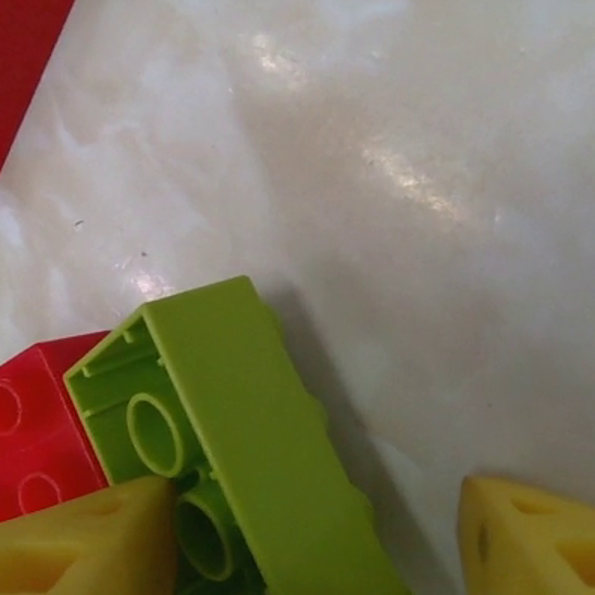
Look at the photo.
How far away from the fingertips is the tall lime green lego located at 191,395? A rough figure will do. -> ~3 cm
